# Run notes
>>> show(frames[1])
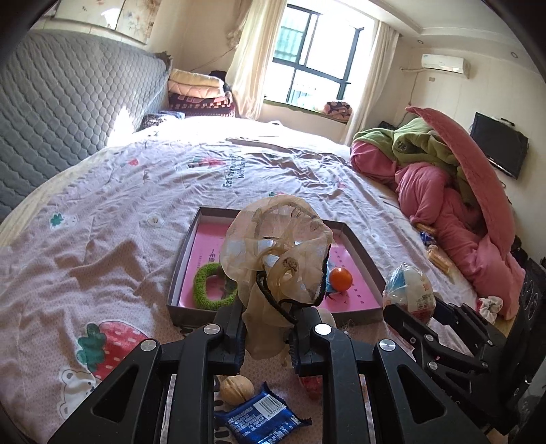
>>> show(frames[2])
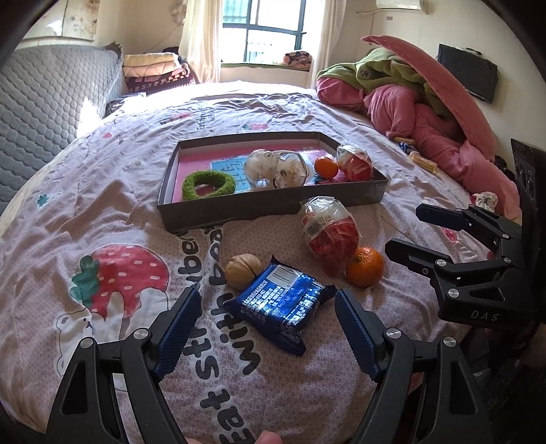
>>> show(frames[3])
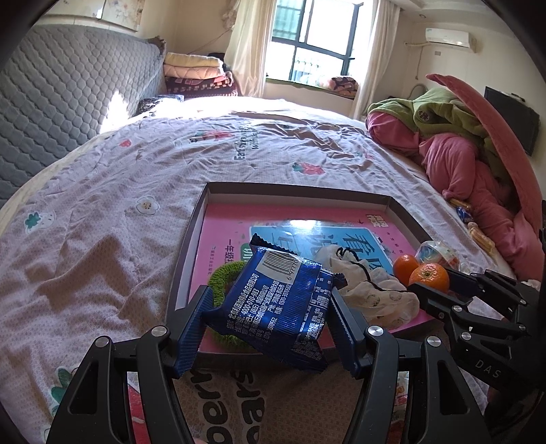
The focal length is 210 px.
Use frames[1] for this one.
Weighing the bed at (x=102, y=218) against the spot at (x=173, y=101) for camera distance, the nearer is the bed at (x=102, y=218).
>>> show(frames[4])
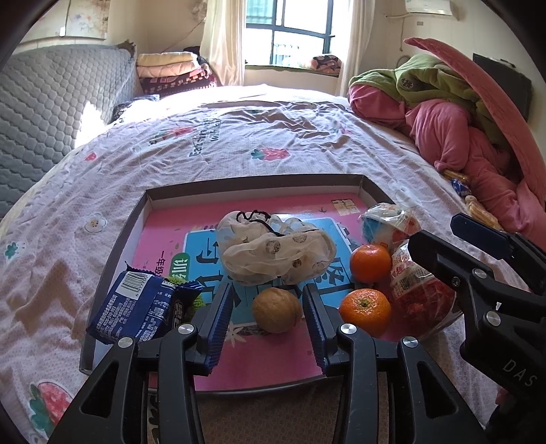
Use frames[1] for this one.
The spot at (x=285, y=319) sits 8.2 centimeters from the camera.
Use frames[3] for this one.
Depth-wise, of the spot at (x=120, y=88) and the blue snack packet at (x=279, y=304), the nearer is the blue snack packet at (x=279, y=304).
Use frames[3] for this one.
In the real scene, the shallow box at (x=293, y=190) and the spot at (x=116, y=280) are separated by 25.4 centimeters, point to point.
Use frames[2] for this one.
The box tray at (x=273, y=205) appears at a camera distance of 23.5 centimeters.
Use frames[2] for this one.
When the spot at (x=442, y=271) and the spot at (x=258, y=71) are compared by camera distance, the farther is the spot at (x=258, y=71).
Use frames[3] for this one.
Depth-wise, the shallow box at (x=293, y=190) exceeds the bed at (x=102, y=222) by 9.2 centimeters.
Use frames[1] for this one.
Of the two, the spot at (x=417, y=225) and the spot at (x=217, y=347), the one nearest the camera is the spot at (x=217, y=347).
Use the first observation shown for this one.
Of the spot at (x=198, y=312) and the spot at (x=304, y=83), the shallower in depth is the spot at (x=198, y=312).
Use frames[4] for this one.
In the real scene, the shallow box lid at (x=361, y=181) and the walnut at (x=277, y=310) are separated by 23.1 centimeters, point to point.
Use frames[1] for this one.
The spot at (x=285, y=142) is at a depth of 106.1 centimeters.
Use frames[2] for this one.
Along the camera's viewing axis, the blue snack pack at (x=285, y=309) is 14.1 centimeters out.
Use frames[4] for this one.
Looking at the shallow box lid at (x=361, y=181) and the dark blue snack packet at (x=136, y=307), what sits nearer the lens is the dark blue snack packet.
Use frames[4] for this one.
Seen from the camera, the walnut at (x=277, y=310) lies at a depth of 13.0 centimeters.
